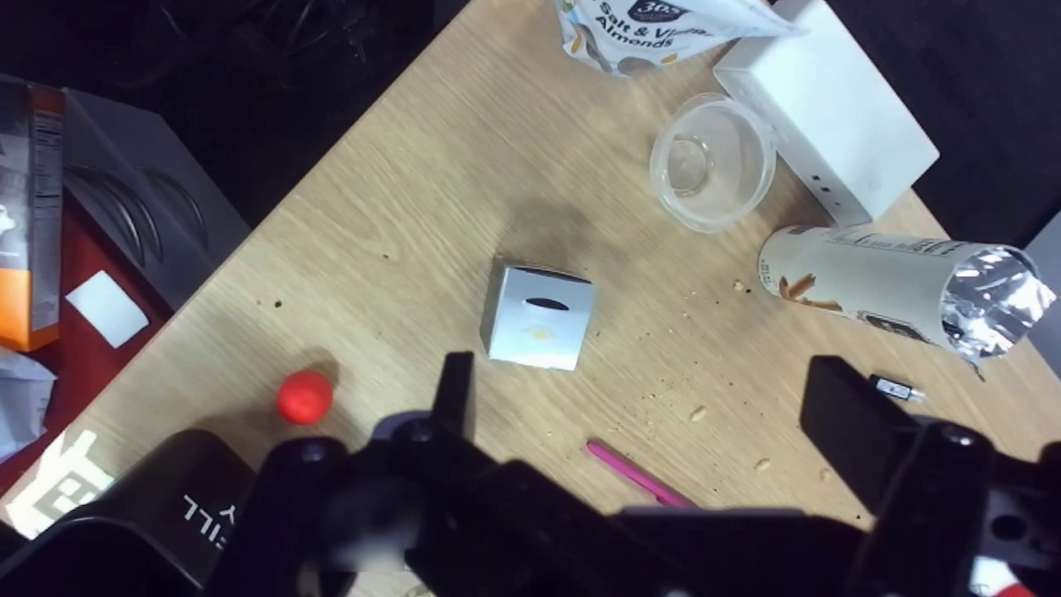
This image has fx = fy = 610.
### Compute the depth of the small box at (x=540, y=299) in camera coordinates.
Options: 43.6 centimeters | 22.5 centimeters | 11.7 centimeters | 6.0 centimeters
43.6 centimeters

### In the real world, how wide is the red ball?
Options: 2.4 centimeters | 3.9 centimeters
3.9 centimeters

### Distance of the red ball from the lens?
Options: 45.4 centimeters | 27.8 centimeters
45.4 centimeters

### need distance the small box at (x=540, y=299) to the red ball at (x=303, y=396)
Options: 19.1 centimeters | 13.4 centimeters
19.1 centimeters

